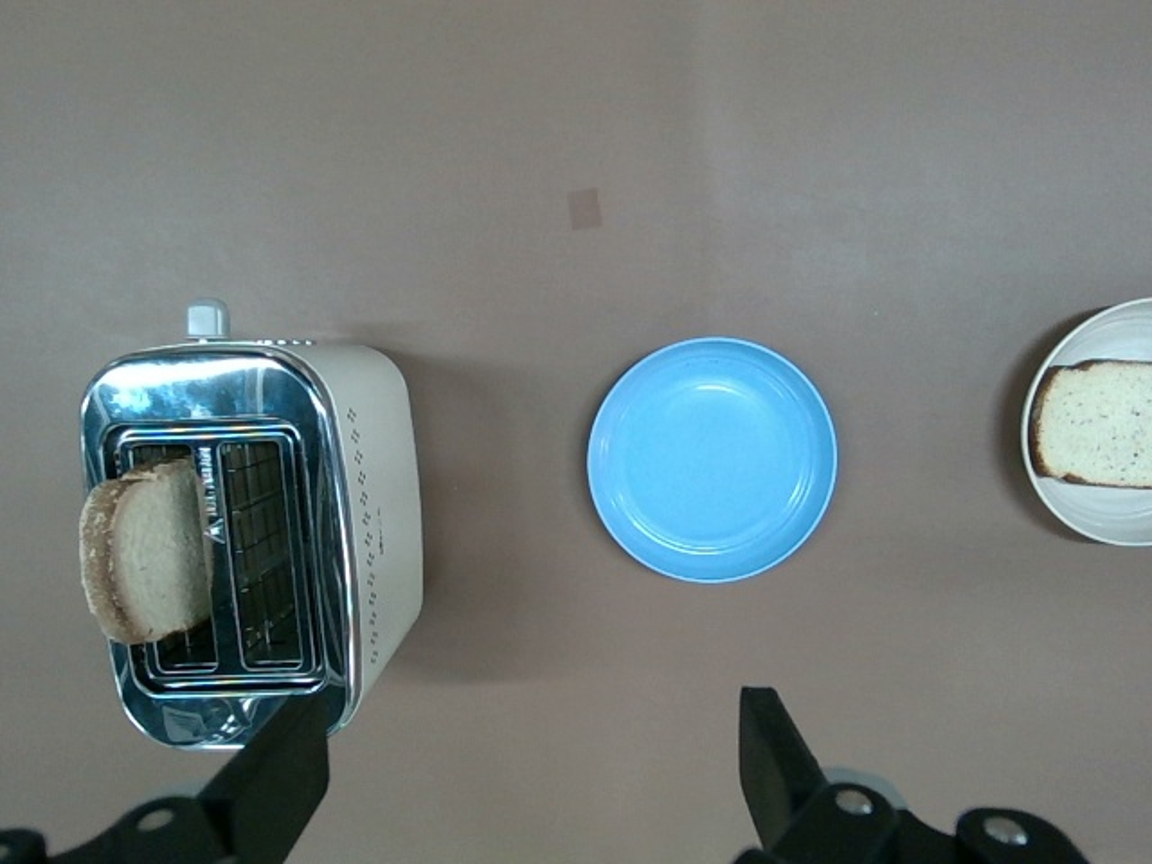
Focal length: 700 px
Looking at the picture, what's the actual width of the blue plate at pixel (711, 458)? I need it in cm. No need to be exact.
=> 20
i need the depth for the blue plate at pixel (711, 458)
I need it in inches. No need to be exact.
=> 23
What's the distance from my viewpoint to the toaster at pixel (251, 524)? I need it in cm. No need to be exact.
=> 42
